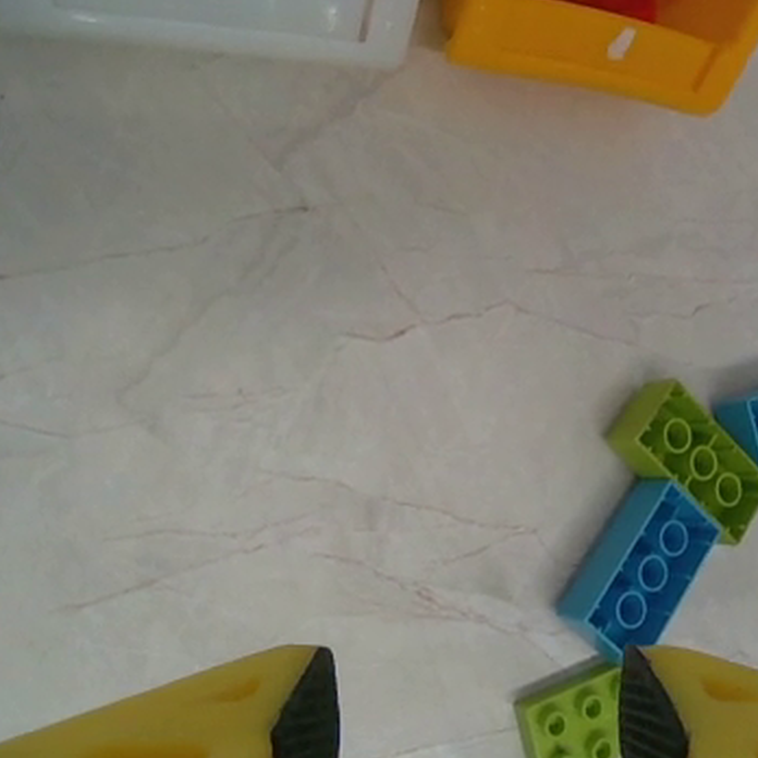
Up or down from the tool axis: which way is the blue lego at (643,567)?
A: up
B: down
B
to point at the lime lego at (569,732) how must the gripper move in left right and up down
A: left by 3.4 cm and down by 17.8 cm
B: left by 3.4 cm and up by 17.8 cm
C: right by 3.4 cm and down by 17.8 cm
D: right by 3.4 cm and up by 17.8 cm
C
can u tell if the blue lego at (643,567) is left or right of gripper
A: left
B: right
B
